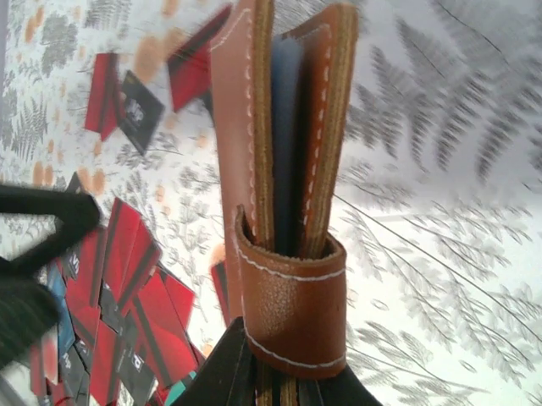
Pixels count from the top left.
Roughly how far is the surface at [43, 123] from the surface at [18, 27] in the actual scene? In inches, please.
9.1 in

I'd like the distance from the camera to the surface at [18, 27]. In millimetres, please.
607 mm

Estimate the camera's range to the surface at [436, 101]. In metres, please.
0.176 m

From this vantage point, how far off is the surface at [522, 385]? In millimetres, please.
149 mm

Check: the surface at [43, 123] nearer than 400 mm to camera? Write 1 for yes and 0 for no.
0

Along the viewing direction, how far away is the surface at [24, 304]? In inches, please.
3.7 in

